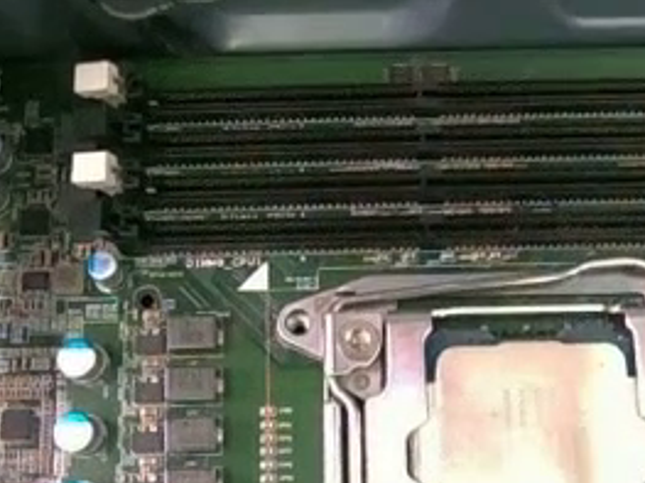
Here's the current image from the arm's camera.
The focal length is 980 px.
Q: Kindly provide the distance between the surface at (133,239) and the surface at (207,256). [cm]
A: 1.8 centimeters
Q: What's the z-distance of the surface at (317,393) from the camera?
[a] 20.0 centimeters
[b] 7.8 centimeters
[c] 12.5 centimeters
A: [a] 20.0 centimeters
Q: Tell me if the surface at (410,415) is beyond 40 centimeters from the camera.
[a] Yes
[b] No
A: [b] No
